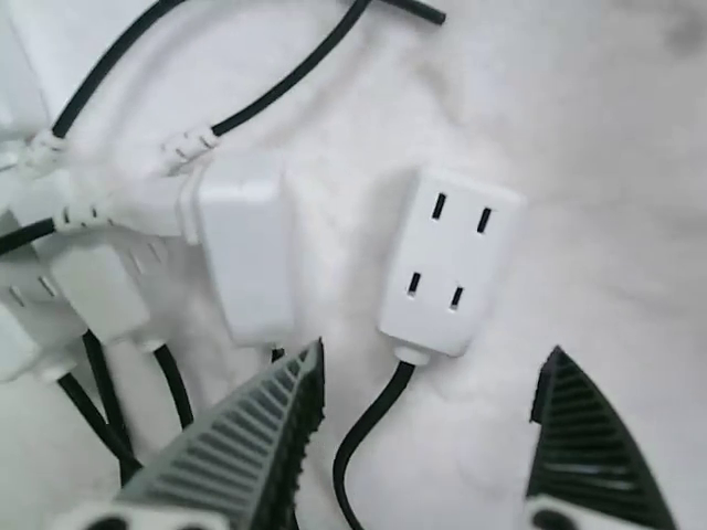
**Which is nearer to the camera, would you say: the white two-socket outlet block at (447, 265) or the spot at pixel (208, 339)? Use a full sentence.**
Of the white two-socket outlet block at (447, 265) and the spot at pixel (208, 339), the lower depth value goes to the white two-socket outlet block at (447, 265).

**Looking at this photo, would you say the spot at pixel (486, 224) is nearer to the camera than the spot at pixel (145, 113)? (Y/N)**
Y

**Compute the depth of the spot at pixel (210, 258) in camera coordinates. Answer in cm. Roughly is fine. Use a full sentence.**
The distance from the camera to the spot at pixel (210, 258) is 12cm.

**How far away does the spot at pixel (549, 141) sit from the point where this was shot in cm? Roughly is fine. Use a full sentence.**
From the look of it, the spot at pixel (549, 141) is 14cm from the camera.

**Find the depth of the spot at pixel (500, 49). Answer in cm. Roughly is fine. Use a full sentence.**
The depth at the spot at pixel (500, 49) is 14cm.

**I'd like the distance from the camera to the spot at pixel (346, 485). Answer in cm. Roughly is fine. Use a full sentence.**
The camera is separated from the spot at pixel (346, 485) by 18cm.

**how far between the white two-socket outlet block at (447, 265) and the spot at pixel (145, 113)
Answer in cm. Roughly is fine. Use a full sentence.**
The distance of the white two-socket outlet block at (447, 265) from the spot at pixel (145, 113) is about 10cm.

